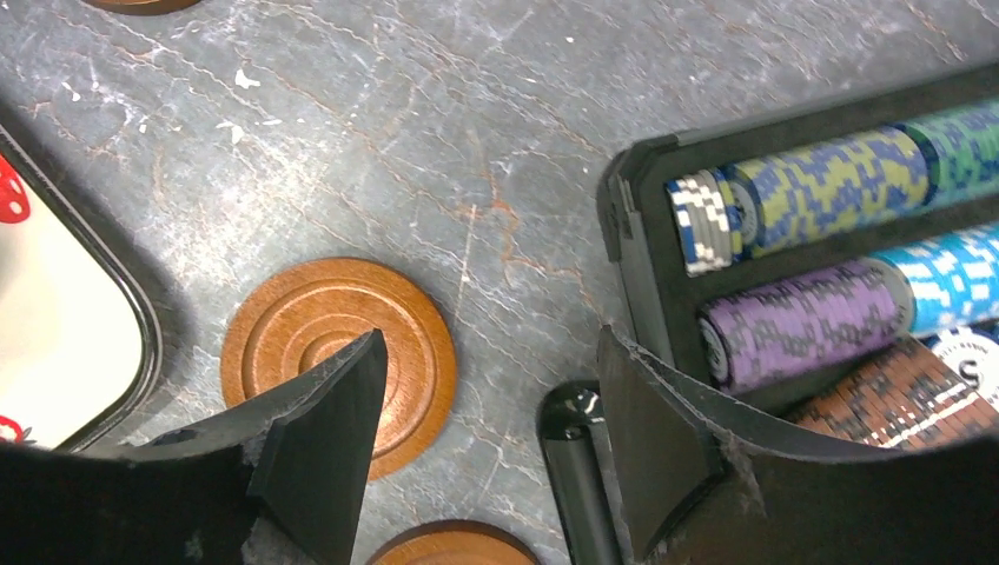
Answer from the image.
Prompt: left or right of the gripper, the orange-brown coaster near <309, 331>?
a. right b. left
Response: b. left

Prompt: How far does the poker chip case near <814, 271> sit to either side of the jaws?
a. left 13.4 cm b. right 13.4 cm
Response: b. right 13.4 cm

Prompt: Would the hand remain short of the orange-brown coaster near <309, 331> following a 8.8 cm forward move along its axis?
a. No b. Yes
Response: a. No

